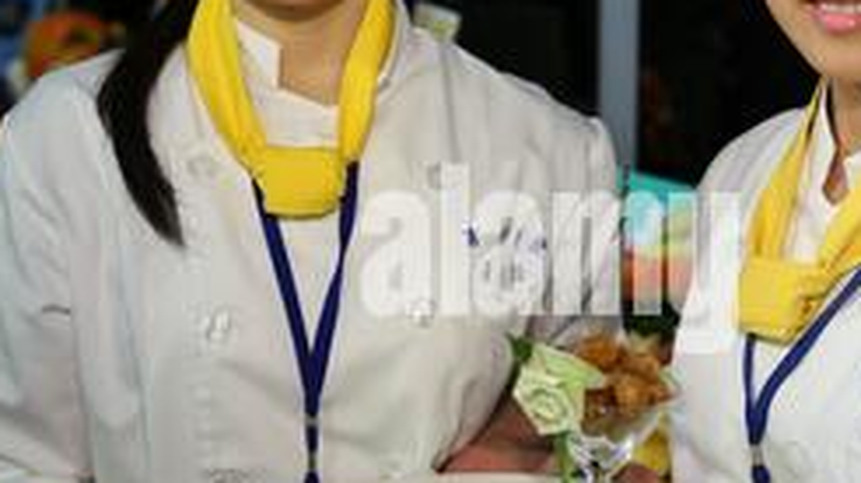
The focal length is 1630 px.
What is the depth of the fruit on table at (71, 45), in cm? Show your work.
Edge pixels: (22, 70), (120, 29)
Actual size ≈ 12.1 cm
Size in the image = √((120 − 22)² + (70 − 29)²) = 106 px
Depth = focal length × actual size / size in the image = 1630 × 12.1 / 106 = 186.1 cm
